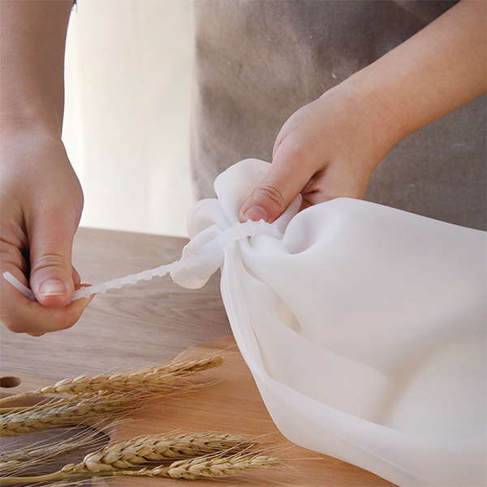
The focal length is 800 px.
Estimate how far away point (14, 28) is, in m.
0.606
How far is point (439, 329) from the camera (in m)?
0.513
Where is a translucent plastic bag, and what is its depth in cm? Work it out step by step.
Location: (351, 328)
Endpoints: (196, 204), (484, 435)
Span in pixels = √((484 - 196)² + (435 - 204)²) = 369 px
Actual span ≈ 24.0 cm
Depth = focal length × actual span / span in pixels = 800 × 24.0 / 369 = 52.0 cm
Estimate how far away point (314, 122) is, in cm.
62.9
